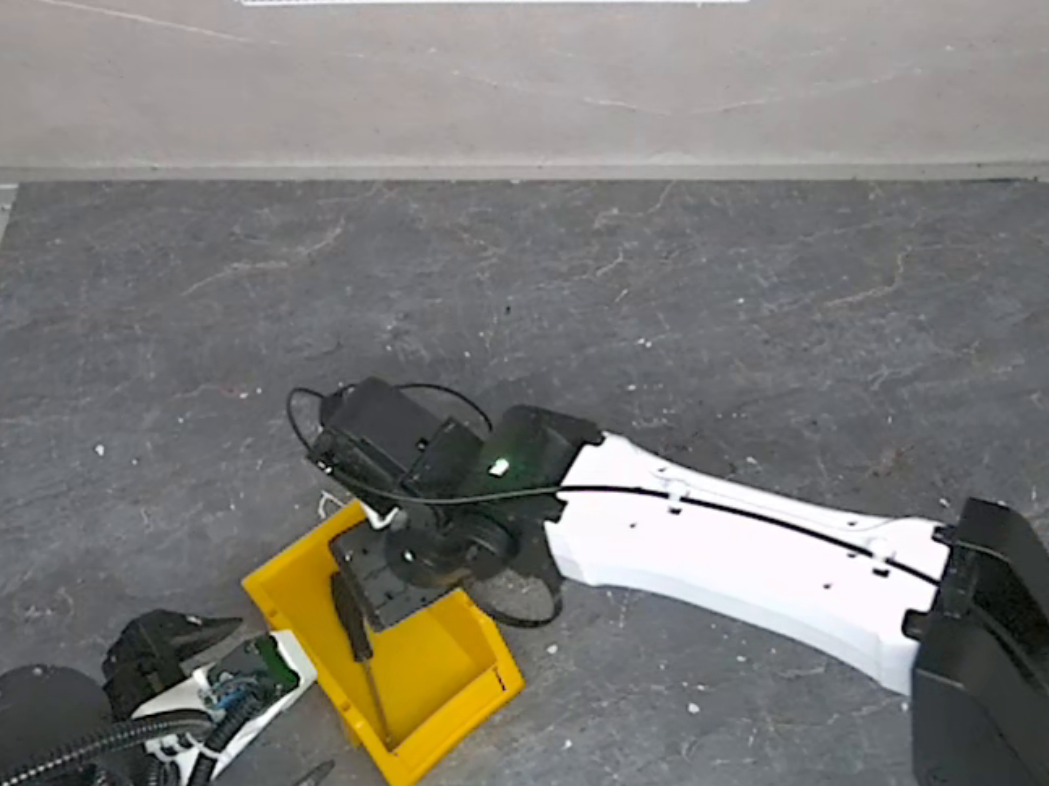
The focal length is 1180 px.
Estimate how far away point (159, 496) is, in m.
1.001
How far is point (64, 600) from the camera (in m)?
0.936
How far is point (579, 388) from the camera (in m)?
1.067
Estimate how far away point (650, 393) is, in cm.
106.4
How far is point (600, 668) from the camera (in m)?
0.901
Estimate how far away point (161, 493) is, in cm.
100.3
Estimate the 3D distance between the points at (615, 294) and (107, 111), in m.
0.546
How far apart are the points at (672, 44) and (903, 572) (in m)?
0.741
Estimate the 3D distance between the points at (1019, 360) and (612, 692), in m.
0.506
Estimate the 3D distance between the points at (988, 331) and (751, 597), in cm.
68.5
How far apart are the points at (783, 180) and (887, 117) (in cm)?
12.2
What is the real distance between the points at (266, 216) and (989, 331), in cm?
71.4
